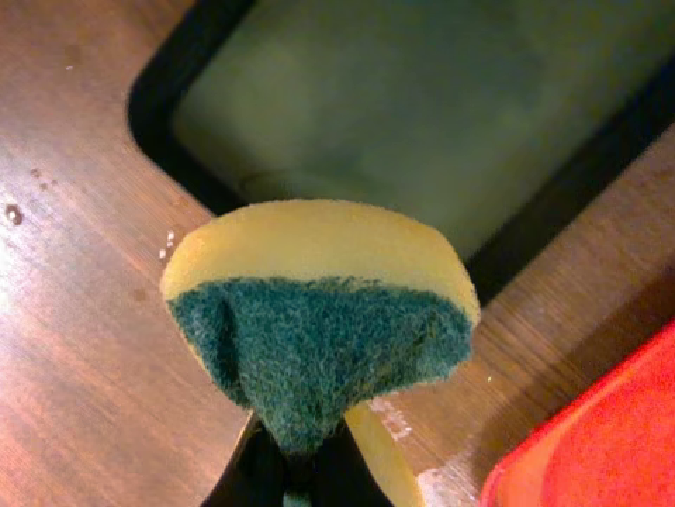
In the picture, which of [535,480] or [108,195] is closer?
[108,195]

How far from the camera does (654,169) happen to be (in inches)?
9.66

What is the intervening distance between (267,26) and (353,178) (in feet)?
0.288

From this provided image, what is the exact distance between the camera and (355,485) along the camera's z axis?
0.059 metres

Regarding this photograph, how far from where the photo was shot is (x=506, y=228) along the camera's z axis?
0.244 m

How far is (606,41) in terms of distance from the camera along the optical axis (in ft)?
0.759

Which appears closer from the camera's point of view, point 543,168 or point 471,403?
point 543,168

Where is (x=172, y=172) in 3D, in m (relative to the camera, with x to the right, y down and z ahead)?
(-0.077, -0.038, 0.208)

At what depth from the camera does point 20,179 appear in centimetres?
24.4

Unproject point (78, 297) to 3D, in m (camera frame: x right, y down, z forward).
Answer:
(-0.153, 0.026, 0.256)

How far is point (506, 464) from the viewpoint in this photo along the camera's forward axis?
27.0cm

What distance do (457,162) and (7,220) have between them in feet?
0.832

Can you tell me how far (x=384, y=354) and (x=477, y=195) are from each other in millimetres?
190

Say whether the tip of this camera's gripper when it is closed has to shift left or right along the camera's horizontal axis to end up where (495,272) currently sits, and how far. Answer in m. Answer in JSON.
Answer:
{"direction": "right", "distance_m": 0.084}

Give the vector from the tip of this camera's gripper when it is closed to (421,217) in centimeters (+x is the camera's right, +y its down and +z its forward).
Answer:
(5.2, -5.3, 15.0)

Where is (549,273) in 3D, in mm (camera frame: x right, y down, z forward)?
(113, 11, 255)

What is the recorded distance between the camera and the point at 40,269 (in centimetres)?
25.3

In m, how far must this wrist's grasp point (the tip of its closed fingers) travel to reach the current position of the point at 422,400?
0.189

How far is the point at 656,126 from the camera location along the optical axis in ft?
0.683

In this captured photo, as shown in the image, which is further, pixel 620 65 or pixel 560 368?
pixel 560 368

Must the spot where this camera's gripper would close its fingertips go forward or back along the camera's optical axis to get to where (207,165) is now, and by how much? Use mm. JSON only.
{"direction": "forward", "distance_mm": 143}

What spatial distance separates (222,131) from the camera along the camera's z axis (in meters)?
0.236

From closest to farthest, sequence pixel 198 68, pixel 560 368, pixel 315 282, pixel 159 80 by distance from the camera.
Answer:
pixel 315 282, pixel 159 80, pixel 198 68, pixel 560 368

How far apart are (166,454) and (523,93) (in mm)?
287

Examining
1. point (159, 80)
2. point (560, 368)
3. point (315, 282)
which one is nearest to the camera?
point (315, 282)

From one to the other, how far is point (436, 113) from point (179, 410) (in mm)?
223

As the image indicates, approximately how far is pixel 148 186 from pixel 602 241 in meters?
0.247
